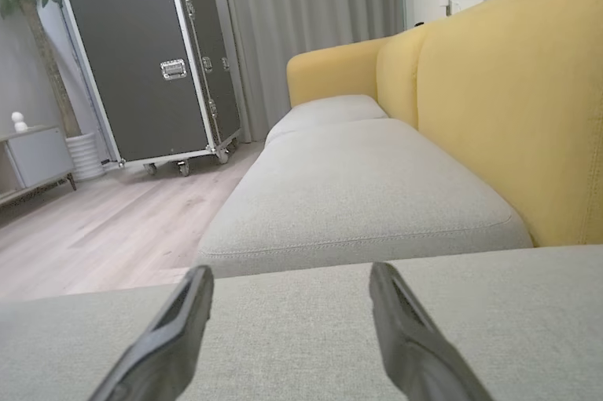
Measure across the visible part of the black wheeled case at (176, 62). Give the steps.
Actual size ~ 95.8 cm
Opposite edges: (93, 85), (222, 50)
Size in the image = sqrt((222 - 93)**2 + (85 - 50)**2) = 134 px
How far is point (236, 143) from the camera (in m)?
3.391
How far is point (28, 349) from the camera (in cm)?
38.2
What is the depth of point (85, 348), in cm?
36.6
